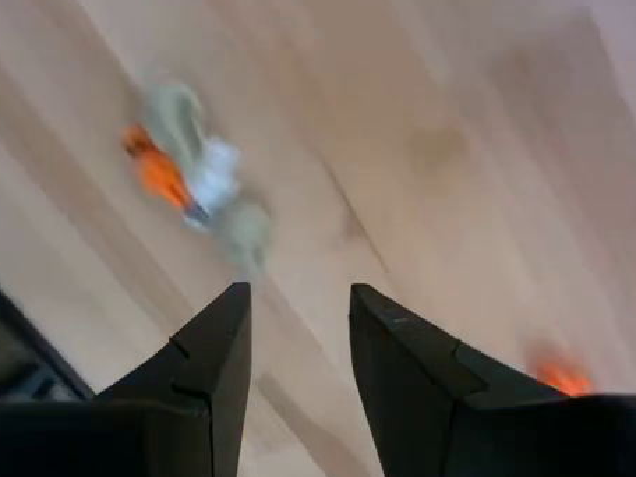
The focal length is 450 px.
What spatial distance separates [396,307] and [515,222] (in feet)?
0.295

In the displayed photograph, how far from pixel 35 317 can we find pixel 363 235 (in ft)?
0.597

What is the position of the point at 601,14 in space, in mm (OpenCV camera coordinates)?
(78, -62, 134)

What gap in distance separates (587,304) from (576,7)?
0.331ft

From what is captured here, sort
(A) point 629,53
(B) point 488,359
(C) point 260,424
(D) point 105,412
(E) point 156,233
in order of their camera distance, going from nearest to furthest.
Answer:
1. (D) point 105,412
2. (B) point 488,359
3. (A) point 629,53
4. (E) point 156,233
5. (C) point 260,424

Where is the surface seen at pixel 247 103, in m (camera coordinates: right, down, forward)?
(-0.025, -0.048, 0.159)

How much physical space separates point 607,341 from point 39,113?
9.37 inches

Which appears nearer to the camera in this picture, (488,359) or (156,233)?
(488,359)

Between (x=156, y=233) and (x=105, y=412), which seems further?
(x=156, y=233)

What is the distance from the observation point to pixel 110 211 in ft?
0.620

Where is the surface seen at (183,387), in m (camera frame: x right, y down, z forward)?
(-0.018, 0.020, 0.059)

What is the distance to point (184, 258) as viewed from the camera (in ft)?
0.638

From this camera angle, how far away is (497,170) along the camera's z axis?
6.21 inches

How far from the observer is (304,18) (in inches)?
5.66

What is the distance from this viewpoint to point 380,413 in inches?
3.48

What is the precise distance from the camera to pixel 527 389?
0.214 feet

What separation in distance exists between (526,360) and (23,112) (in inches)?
8.98

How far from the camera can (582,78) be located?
0.142m

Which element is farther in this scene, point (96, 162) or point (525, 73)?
point (96, 162)

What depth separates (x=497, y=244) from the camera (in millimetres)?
170

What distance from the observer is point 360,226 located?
0.175 m

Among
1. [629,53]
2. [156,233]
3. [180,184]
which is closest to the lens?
[629,53]

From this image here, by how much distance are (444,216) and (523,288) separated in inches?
1.61
